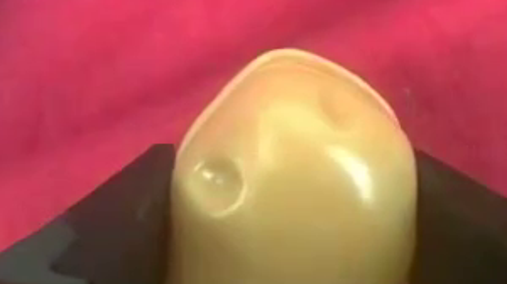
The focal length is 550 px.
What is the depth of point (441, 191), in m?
0.09
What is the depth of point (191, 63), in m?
0.12
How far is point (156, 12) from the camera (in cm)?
12.0
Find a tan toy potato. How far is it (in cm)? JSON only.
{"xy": [294, 181], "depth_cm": 8.1}
